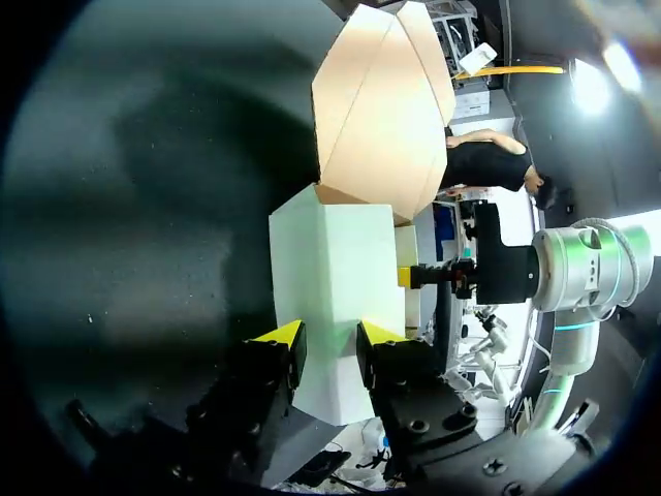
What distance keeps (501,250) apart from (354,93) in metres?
0.203

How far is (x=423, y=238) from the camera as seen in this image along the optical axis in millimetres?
491

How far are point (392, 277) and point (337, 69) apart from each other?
11.3 centimetres

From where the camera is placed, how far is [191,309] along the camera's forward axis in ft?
0.281

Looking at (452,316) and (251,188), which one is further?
(452,316)

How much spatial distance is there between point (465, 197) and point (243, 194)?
4.735 metres

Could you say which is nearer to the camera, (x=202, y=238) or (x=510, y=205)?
(x=202, y=238)

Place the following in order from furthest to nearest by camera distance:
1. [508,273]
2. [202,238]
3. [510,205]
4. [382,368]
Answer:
[510,205], [508,273], [202,238], [382,368]

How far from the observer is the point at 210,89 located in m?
0.093

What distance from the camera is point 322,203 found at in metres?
0.117

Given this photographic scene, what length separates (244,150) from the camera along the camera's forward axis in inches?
4.60

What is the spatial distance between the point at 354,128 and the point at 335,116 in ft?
0.062

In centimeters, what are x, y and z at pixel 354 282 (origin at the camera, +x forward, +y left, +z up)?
(10.8, -1.1, -2.0)

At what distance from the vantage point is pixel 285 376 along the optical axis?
71mm

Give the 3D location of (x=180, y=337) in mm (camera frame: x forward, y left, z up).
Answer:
(78, 72, -45)

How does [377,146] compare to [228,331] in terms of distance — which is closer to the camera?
[228,331]

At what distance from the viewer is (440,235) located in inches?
156.45

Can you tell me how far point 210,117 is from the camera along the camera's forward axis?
9.6 cm

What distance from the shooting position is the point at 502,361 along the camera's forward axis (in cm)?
92.3

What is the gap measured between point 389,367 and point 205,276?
0.304 ft

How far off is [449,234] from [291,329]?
14.570ft

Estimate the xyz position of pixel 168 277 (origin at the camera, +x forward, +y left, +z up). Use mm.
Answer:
(78, 74, -16)

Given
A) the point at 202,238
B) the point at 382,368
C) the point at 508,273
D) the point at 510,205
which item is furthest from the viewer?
the point at 510,205
